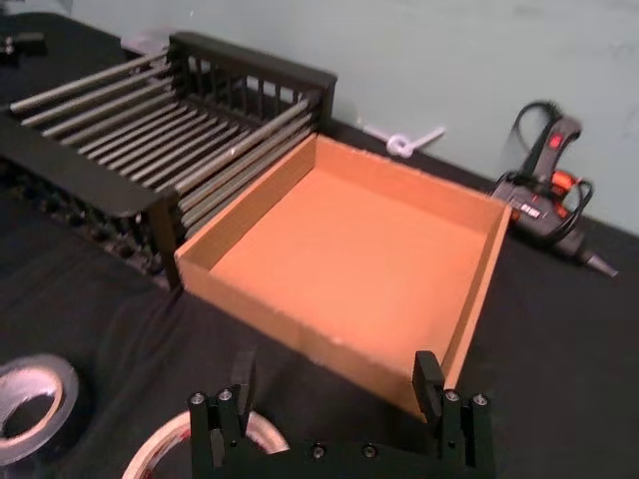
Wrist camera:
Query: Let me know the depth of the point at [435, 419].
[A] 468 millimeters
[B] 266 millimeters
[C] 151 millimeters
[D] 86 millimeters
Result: C
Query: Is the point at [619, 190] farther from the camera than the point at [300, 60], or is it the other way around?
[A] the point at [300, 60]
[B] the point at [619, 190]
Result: A
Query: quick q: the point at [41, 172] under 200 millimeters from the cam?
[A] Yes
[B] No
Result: B
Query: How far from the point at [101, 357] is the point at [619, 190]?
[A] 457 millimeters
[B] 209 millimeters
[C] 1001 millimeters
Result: A
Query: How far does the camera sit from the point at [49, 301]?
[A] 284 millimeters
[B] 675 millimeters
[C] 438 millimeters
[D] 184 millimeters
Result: A
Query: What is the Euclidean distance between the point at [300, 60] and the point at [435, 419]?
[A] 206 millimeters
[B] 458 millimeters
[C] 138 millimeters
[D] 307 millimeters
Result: B
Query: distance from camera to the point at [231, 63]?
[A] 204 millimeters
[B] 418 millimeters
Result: B
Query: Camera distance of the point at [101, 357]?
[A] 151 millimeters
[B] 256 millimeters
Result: B
